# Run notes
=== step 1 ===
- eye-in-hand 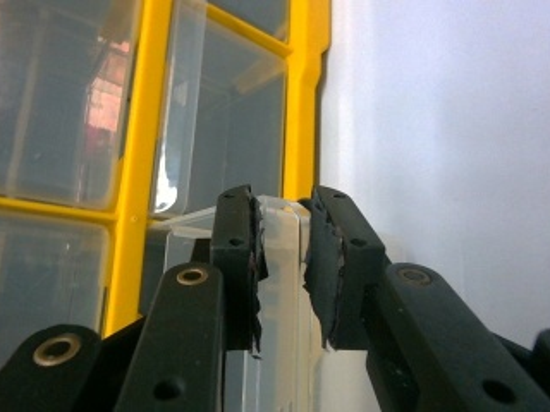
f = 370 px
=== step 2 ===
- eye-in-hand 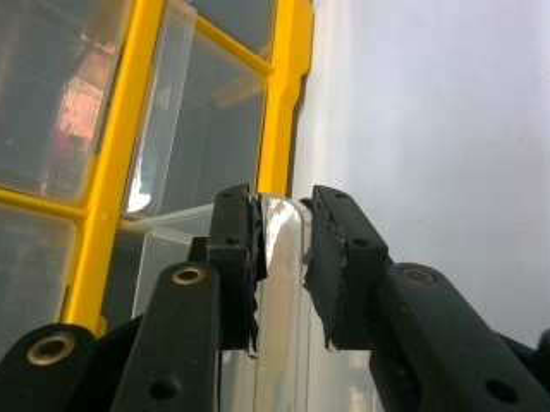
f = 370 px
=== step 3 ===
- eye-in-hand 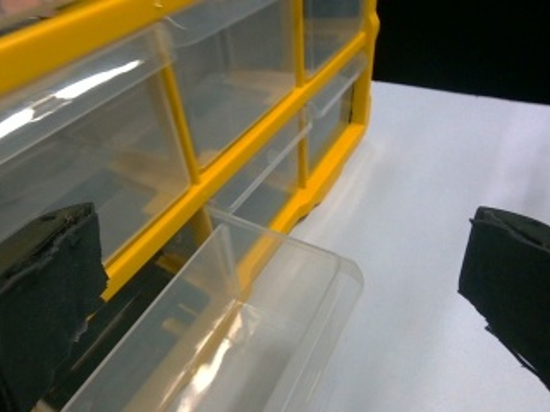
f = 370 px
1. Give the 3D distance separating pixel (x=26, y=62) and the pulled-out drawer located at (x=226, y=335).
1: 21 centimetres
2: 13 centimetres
1
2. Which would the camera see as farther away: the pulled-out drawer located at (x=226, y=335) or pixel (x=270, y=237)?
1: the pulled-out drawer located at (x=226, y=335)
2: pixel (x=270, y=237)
1
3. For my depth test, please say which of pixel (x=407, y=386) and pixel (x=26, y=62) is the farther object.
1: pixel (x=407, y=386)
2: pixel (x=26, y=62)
1
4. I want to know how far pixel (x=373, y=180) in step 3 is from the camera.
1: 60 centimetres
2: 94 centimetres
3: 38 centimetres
3
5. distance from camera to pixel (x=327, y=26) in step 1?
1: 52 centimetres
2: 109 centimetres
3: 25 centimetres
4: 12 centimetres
3
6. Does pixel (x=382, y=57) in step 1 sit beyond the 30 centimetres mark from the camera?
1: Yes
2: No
2
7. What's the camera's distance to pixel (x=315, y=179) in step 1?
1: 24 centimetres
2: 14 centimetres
1
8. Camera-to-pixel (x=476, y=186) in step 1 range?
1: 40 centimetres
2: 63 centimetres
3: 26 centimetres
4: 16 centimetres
4
